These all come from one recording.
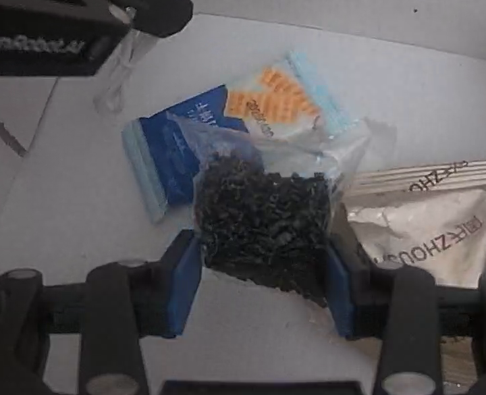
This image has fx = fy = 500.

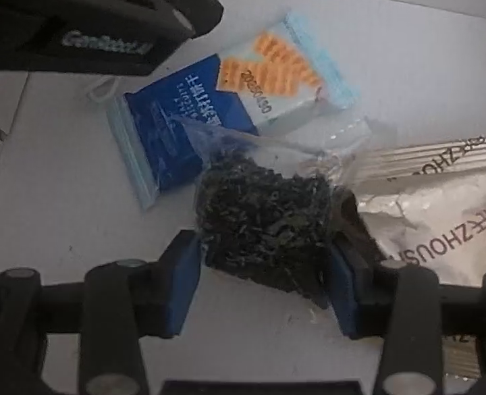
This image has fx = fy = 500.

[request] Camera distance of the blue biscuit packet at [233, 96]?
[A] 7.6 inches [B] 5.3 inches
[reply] A
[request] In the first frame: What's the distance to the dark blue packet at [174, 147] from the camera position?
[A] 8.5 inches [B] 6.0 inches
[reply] A
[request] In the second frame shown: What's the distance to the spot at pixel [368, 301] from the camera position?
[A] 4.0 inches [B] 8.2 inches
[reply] A
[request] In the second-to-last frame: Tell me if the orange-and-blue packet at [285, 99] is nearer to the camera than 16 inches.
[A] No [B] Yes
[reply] B
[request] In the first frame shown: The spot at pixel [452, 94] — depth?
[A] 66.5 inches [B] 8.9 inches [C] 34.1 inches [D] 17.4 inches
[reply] B
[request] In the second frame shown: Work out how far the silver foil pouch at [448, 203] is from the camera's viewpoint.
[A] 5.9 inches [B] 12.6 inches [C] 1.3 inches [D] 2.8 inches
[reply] A
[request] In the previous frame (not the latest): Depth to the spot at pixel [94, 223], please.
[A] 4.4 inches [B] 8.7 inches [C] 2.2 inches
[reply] B
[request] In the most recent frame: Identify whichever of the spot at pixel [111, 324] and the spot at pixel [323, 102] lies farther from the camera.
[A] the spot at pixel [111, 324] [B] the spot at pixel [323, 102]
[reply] B
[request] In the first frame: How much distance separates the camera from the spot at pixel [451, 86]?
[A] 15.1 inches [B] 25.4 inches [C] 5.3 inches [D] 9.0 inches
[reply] D
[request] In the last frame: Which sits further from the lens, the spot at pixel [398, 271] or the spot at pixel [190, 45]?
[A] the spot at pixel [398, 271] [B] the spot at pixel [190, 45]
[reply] B
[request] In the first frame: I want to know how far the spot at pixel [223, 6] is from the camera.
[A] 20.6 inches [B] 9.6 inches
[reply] B
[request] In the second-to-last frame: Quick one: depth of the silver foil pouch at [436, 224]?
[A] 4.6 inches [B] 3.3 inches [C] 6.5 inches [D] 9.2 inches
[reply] C
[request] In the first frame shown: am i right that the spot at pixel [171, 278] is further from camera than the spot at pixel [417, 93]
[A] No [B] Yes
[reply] A
